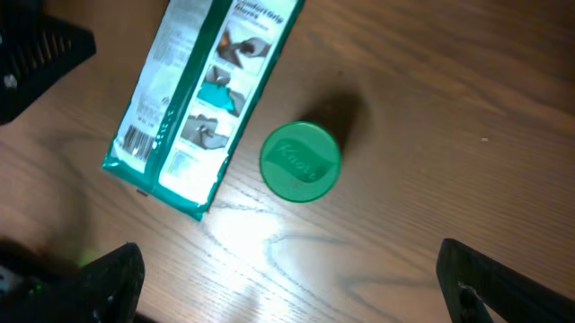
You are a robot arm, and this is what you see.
Seen from the camera, is the motion right or left when the hand shifts sideways from where the barcode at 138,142 is to where the smooth green plastic cap at 300,156 is?
a. right
b. left
Answer: a
If your backpack had only a little room left, which would be harder to squeeze in: the barcode or the smooth green plastic cap at 300,156?
a. the barcode
b. the smooth green plastic cap
Answer: b
Which of the barcode or the smooth green plastic cap at 300,156 would leave less free room in a box after being packed?
a. the smooth green plastic cap
b. the barcode
Answer: a
If this photo were rotated 90 degrees counterclockwise, would the barcode end up nearer the top or bottom?
a. top
b. bottom
Answer: b
